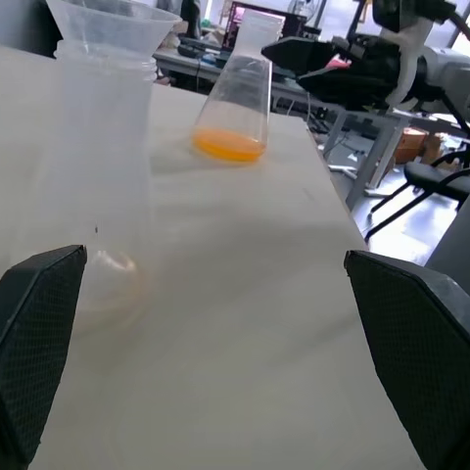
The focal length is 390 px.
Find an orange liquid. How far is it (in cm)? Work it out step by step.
Position in the image: (222, 144)
Edges: (193, 138), (263, 152)
Size in pixels = √((263 − 193)² + (152 − 138)²) = 71 px
Actual size ≈ 9.0 cm
Distance from the camera = focal length × actual size ÷ size in pixels = 390 × 9.0 ÷ 71 = 49.4 cm
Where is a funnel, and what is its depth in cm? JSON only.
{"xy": [135, 36], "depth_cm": 14.3}
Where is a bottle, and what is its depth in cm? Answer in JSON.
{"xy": [231, 126], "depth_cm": 46.0}
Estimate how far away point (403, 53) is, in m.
0.345
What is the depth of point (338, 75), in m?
0.348
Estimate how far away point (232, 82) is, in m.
0.437
